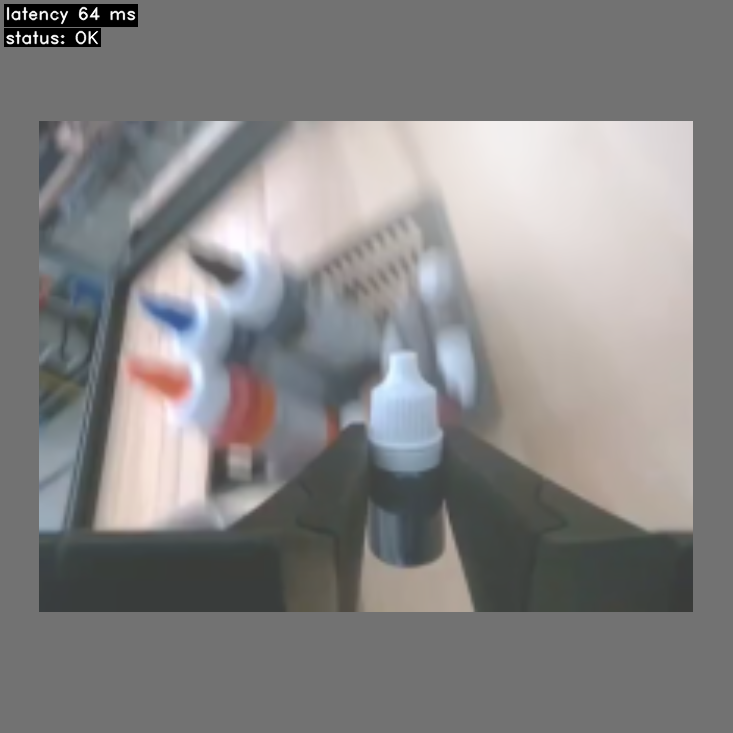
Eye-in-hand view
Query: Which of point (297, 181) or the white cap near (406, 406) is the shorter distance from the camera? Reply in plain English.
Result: The white cap near (406, 406).
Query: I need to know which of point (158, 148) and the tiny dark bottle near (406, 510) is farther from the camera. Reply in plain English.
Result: Point (158, 148) is the more distant one.
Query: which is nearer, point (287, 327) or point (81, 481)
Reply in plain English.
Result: Should be point (287, 327).
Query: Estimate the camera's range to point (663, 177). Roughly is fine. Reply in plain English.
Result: 19 centimetres, roughly.
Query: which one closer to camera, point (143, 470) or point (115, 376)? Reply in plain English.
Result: point (143, 470)
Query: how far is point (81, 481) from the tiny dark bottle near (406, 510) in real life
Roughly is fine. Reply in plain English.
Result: Looks like 43 centimetres.
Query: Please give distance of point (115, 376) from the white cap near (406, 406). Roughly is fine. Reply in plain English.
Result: That's roughly 48 centimetres.
